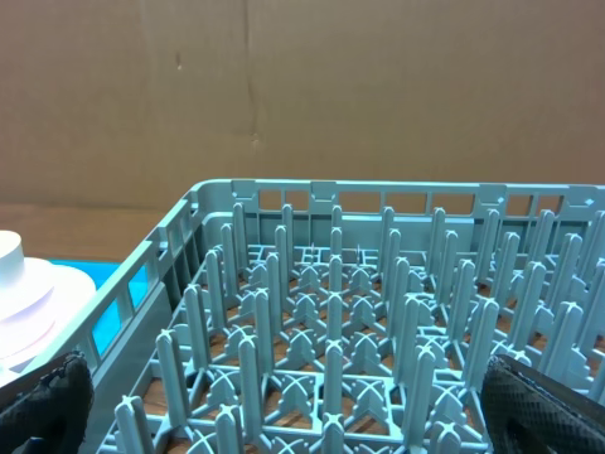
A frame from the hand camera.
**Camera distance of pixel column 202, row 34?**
21.4 inches.

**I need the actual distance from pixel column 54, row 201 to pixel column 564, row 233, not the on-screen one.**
30.1 inches.

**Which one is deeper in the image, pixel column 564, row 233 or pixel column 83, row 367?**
Pixel column 564, row 233.

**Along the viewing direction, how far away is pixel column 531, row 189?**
17.5 inches.

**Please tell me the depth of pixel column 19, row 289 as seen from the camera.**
13.9 inches.

